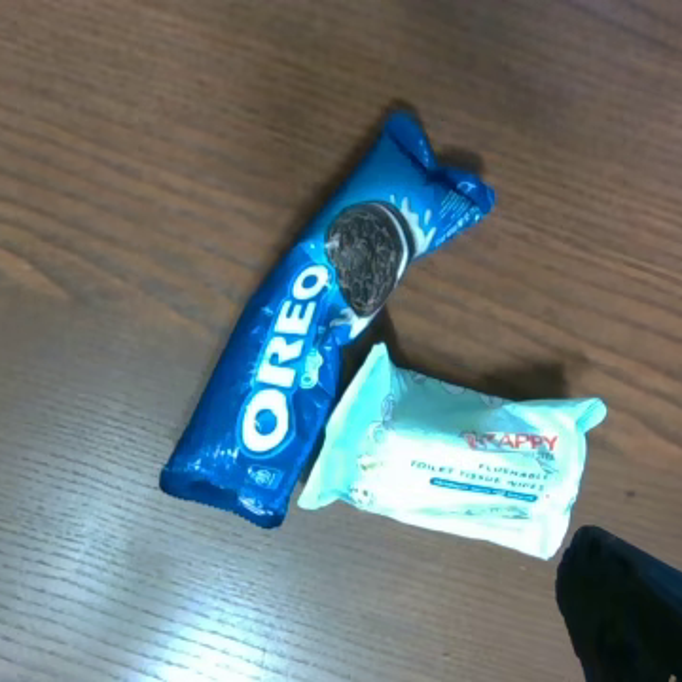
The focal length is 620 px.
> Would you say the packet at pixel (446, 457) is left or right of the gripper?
right
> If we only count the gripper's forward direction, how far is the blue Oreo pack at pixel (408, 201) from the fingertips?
approximately 191mm
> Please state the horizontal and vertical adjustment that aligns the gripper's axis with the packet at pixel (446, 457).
77mm to the right / 86mm down
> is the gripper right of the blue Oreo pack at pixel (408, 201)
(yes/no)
no
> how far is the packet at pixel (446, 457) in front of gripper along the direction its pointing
approximately 143mm
